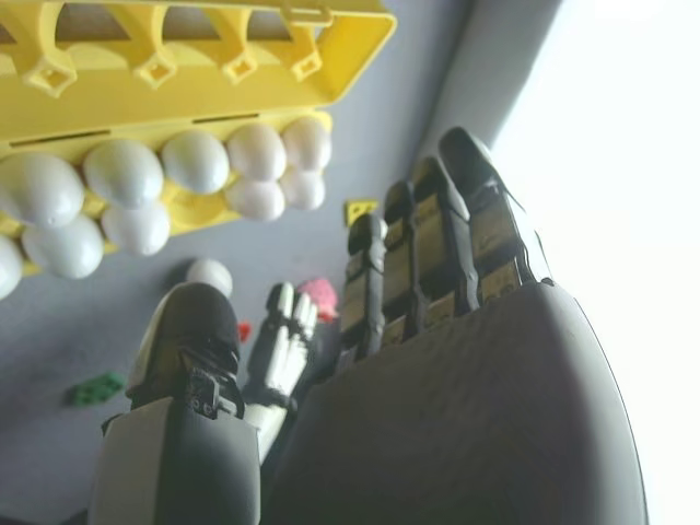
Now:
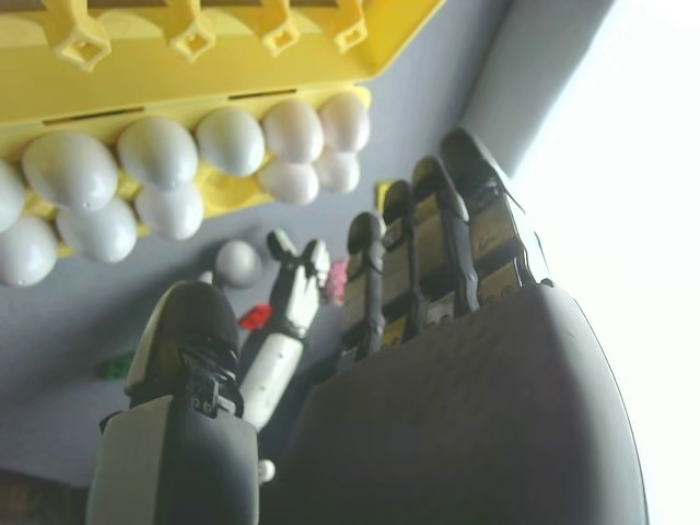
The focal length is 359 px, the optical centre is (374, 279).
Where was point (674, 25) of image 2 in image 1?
[601, 54]
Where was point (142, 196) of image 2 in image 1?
[108, 214]
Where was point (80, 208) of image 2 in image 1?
[45, 224]
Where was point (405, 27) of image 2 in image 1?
[357, 58]
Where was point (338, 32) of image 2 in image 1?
[294, 62]
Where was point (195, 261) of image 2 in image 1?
[163, 279]
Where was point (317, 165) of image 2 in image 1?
[282, 184]
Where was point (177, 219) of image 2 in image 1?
[143, 235]
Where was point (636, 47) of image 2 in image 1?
[570, 74]
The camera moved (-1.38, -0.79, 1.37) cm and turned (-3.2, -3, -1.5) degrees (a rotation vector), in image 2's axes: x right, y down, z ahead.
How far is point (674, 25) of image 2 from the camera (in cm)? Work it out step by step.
In image 1: (601, 54)
Lens distortion: too large to triangulate
Depth by eye ≈ 25.0 cm
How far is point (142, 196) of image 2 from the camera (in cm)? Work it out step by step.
In image 1: (108, 214)
Lens distortion: small
Without the rotation = (108, 214) rotated by (3.2, 3, 1.5) degrees = (135, 189)
Parallax in x = 135 − 142 = -7 px, too small to triangulate
Depth by eye ≈ 22.2 cm
